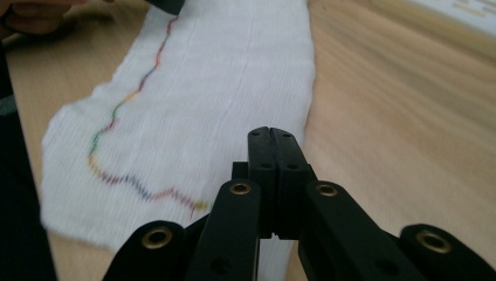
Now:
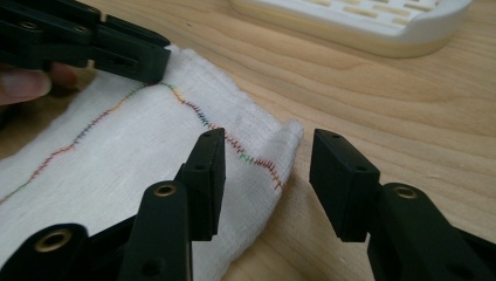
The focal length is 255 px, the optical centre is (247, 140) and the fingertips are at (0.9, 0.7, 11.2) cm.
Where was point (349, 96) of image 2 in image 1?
[490, 108]
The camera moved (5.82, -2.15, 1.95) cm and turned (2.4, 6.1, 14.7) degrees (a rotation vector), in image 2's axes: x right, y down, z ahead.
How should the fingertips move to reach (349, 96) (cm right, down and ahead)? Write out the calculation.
In image 1: (490, 108)
Lens distortion: small
With the camera's turn undone = (490, 108) rotated by (-2.4, -6.1, -14.7) degrees = (429, 69)
Shift in x = 429 - 349 = 80 px
Pixels from centre = 429 - 247 = 182 px
Depth = (focal length * move right - pixels from centre * move ahead) / shift = (255 * 5.82 - 182 * 1.95) / 80 = (1484.1 - 354.9) / 80 = 1129.2 / 80 = 14.1 cm
Right of the camera = (x - centre x) * depth / focal length = (349 - 247) * 14.1 / 255 = 5.6 cm
Down from the camera = (y - centre y) * depth / focal length = (96 - 140) * 14.1 / 255 = -2.4 cm
From the fingertips = (right, down, depth) - fingertips = (5.6, -2.4, 14.1) - (0.9, 0.7, 11.2) = (4.7, -3.1, 2.9) cm
Is that point where the fingertips would close? no
